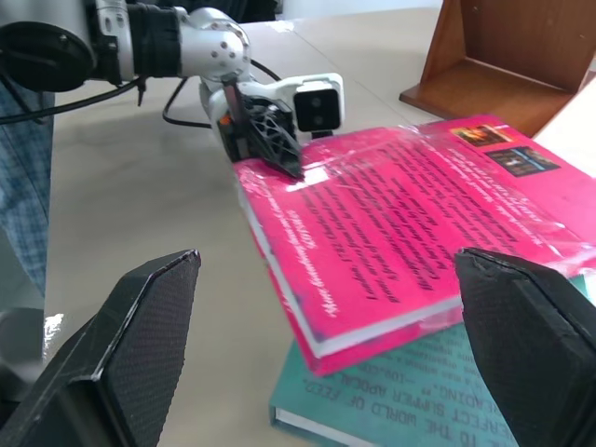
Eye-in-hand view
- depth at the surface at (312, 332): 15.6 cm
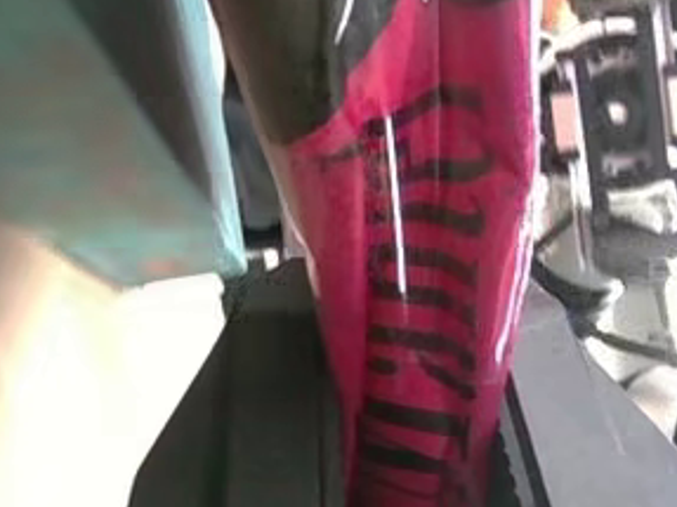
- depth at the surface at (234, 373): 7.2 cm
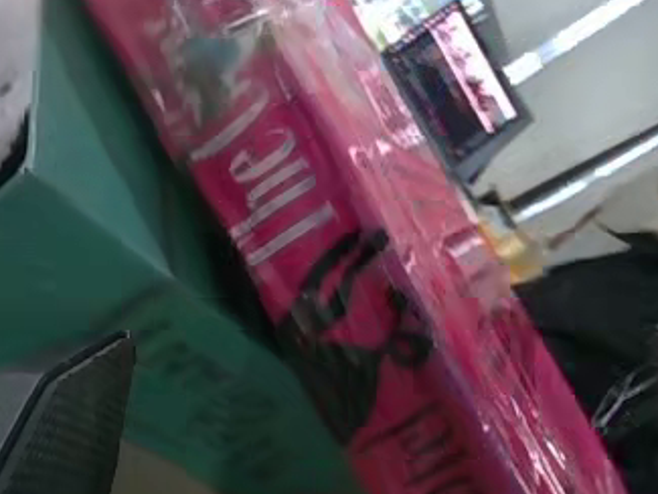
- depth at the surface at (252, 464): 16.9 cm
